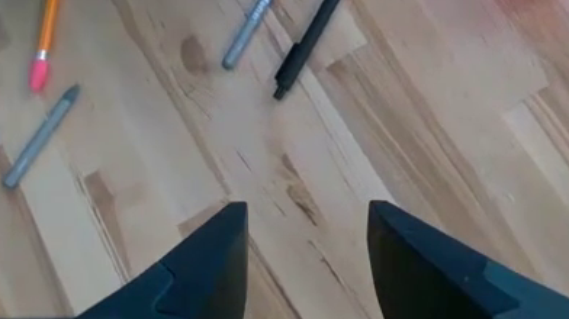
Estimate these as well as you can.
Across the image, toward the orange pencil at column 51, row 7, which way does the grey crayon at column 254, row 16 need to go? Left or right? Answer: Left.
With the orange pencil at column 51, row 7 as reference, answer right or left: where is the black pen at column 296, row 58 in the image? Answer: Right.
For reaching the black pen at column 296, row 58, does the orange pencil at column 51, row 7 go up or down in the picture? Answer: Down.
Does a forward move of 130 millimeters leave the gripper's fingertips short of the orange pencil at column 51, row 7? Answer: Yes.
